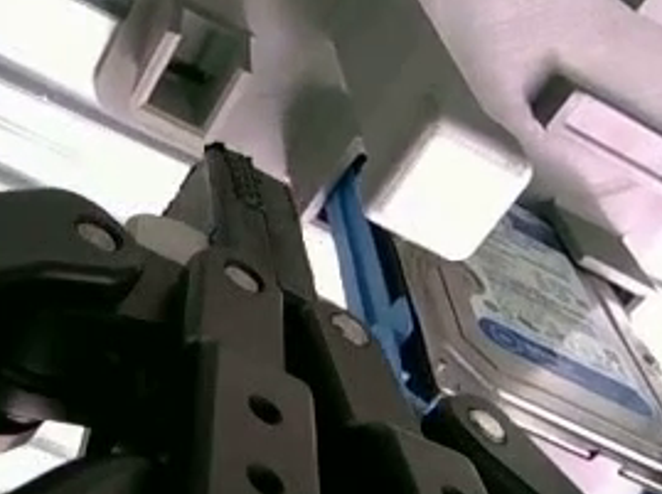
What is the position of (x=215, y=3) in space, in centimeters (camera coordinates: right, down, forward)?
(-4.0, -8.3, 33.2)

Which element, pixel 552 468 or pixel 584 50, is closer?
pixel 552 468

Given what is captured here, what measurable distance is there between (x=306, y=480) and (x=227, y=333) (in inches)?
0.93

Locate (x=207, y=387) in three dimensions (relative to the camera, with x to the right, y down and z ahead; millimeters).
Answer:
(-12, 13, 92)

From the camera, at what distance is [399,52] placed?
0.877 feet

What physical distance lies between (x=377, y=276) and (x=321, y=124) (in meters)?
0.09

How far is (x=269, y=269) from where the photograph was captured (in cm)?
12.5

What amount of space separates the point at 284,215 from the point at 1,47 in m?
0.23

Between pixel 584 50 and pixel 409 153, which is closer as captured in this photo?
pixel 409 153

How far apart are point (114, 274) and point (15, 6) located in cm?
25.1

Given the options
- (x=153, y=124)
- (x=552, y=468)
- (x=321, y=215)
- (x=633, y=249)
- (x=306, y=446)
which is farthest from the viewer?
(x=633, y=249)

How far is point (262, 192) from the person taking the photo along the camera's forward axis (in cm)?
15.5

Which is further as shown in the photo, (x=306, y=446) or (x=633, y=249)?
(x=633, y=249)

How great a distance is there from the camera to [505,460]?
0.385 feet

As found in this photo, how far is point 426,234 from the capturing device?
0.22 m

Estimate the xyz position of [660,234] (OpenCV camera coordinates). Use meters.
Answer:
(0.124, -0.004, 0.399)

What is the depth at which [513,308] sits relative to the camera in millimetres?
289

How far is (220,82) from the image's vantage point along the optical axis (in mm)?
316

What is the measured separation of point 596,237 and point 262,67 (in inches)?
5.45

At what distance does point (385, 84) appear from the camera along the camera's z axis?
0.854 feet

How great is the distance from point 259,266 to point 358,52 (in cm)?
19.1

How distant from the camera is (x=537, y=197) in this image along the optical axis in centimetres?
38.1

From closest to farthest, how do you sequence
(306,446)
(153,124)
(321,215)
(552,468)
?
(306,446) → (552,468) → (153,124) → (321,215)
